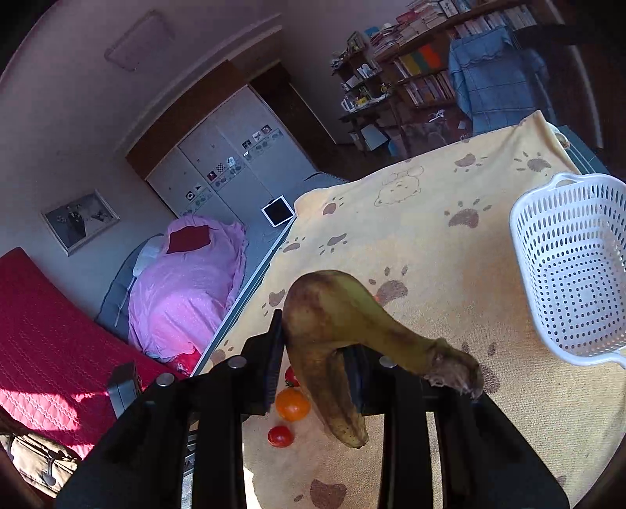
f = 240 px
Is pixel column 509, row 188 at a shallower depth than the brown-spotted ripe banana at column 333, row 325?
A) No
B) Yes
A
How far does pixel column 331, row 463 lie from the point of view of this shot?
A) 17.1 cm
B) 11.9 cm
A
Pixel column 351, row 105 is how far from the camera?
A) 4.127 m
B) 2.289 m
B
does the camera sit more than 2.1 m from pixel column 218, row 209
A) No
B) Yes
B
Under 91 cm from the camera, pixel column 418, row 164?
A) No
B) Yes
B
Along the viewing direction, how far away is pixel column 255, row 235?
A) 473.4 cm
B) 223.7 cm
B
